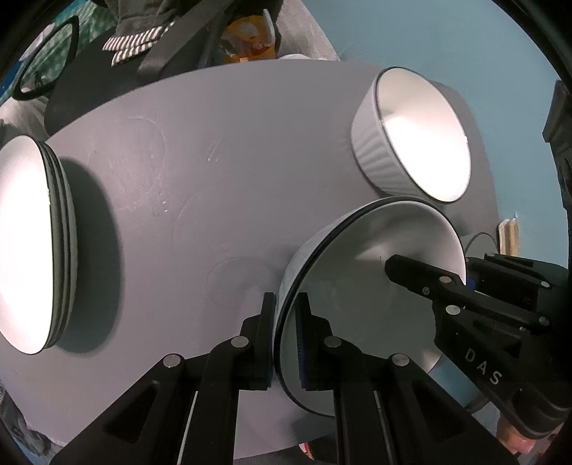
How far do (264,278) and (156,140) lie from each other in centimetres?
13.5

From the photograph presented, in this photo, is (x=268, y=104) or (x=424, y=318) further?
(x=268, y=104)

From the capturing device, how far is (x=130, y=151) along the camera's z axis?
0.437 feet

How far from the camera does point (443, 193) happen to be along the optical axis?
5.38 inches

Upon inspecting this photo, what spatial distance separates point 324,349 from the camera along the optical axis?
71mm

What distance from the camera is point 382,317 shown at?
13.8 cm

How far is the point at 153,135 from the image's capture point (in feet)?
0.452

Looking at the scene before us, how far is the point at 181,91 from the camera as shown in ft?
0.465

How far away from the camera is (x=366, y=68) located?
0.182 meters

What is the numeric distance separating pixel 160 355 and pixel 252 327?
4.49 inches

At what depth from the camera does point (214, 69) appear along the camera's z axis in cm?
14.8

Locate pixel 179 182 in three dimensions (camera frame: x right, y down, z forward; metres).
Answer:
(-0.076, -0.037, 0.144)

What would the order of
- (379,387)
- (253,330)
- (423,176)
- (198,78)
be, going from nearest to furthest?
(379,387)
(253,330)
(198,78)
(423,176)

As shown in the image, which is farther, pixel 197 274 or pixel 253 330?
pixel 197 274

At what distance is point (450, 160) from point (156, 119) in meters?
0.246

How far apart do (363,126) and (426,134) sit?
88 millimetres

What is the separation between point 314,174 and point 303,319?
4.49 inches

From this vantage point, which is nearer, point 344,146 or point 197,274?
point 197,274

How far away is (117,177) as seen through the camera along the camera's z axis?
0.131 metres

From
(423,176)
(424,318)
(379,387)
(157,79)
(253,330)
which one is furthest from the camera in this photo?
(157,79)

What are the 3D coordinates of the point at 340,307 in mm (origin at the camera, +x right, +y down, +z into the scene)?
(35, 48, 134)

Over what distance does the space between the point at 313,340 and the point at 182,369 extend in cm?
5.0

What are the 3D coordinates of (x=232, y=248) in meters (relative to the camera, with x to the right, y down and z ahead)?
(-0.037, 0.011, 0.153)
